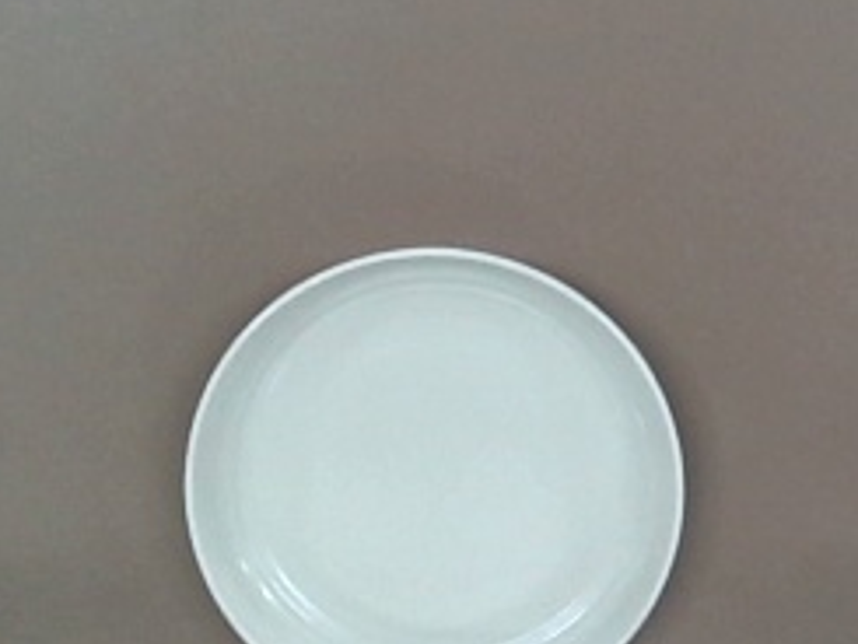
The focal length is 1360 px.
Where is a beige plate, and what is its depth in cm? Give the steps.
Pixel: (439, 491)
Edge pixels: (183, 488), (684, 488)
Size in pixels = 684 - 183 = 501 px
Real size: about 19.9 cm
Distance = focal length * real size / size in pixels = 1360 * 19.9 / 501 = 54.0 cm
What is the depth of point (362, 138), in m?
0.540
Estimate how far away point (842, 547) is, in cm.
56.8
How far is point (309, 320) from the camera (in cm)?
54.1
